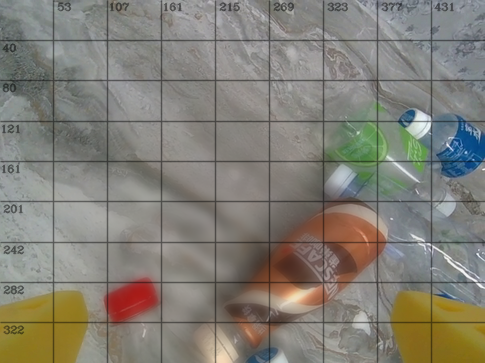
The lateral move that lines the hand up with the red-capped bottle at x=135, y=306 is 6 cm to the left.
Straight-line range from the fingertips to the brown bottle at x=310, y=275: 13 cm.
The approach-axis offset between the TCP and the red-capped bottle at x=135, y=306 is 6 cm.
